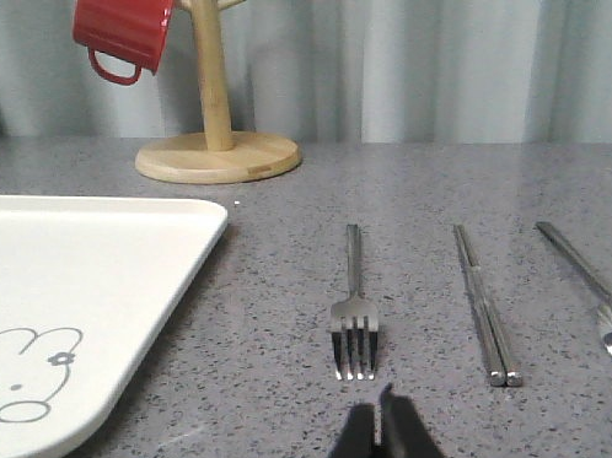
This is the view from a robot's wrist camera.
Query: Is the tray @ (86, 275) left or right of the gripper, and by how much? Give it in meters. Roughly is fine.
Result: 0.17 meters to the left.
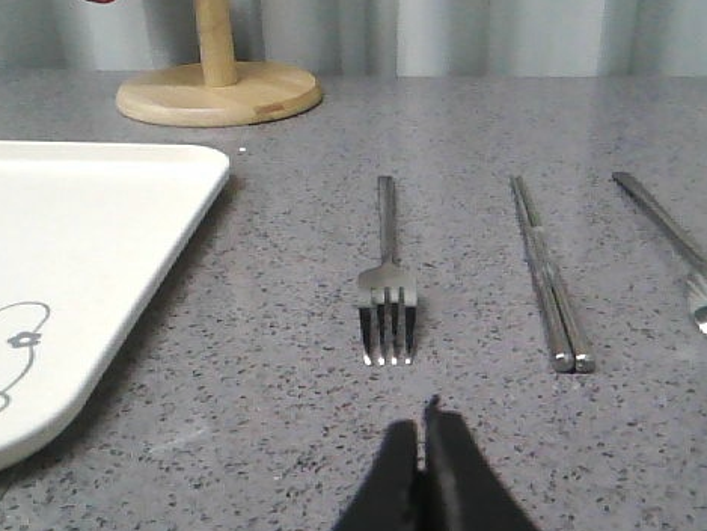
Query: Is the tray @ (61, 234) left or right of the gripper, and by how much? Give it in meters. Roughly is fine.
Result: 0.17 meters to the left.
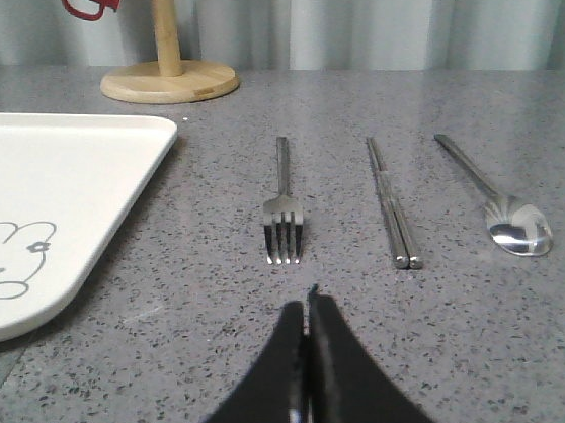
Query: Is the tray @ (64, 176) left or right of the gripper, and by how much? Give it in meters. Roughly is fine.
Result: 0.17 meters to the left.
